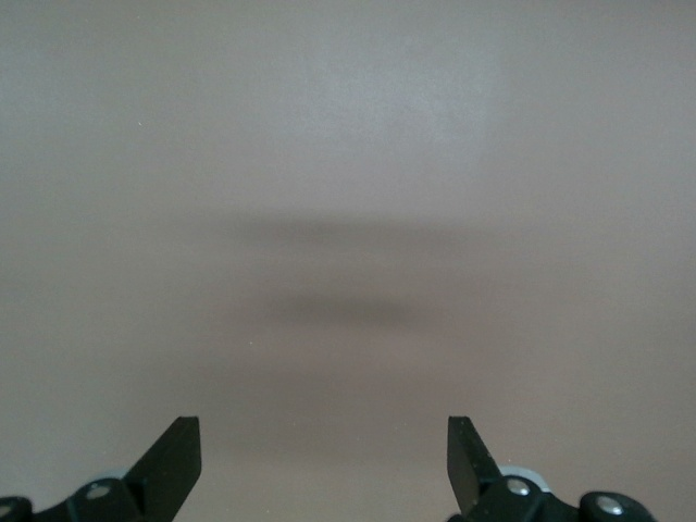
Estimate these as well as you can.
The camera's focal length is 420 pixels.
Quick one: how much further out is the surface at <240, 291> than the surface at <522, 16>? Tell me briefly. Roughly 3.4 inches farther from the camera.
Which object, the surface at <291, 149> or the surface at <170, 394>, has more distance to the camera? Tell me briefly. The surface at <170, 394>.
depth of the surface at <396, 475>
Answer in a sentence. Its depth is about 22.3 inches.
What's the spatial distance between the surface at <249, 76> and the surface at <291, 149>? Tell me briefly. About 3.4 inches, straight-line.
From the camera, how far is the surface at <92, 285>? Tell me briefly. Somewhere near 20.3 inches.
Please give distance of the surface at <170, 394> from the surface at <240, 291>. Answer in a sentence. It's about 7.0 inches.
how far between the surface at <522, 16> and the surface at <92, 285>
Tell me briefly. Somewhere around 22.5 inches.
